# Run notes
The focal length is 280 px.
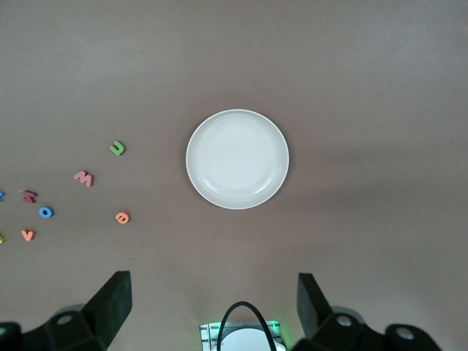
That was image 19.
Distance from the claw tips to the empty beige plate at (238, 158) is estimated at 0.411 m.
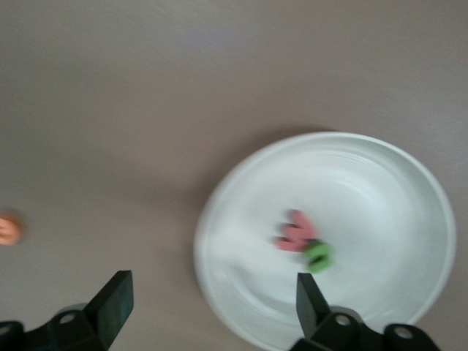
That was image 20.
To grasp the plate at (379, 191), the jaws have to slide right.
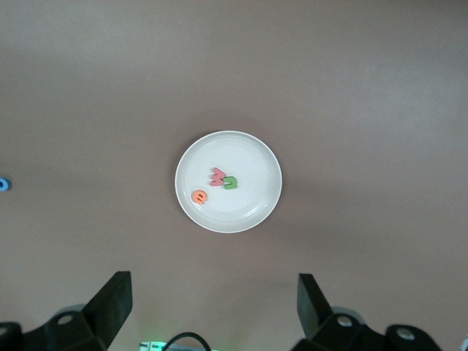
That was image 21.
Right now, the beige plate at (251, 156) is 0.382 m from the gripper tips.
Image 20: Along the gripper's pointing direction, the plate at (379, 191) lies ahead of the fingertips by 0.064 m.
